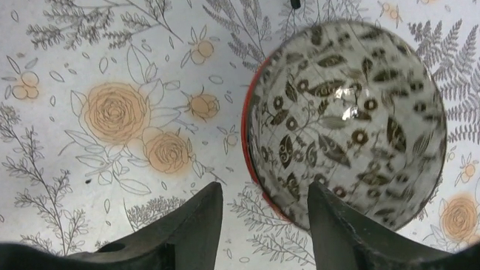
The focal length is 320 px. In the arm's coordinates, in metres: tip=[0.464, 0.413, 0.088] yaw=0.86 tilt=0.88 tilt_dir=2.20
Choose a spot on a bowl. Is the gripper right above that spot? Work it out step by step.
Bowl: pixel (345, 117)
Going straight down, the gripper lands at: (236, 172)
Error right in the image ~ 0.066 m
Error up in the image ~ 0.037 m
Image right, in the arm's axes = (cos(yaw), sin(yaw)) = (cos(0.86), sin(0.86)) = (0.652, 0.758)
Image up, in the arm's axes = (-sin(yaw), cos(yaw)) = (-0.758, 0.652)
Move = error right * image right + error up * image up = 0.066 * (0.652, 0.758) + 0.037 * (-0.758, 0.652) = (0.015, 0.074) m
New position = tip + move = (0.464, 0.413) + (0.015, 0.074) = (0.479, 0.487) m
Length of the move = sqrt(0.015**2 + 0.074**2) = 0.076 m
Lined up (within 0.02 m)? 0.076 >= 0.02, so no
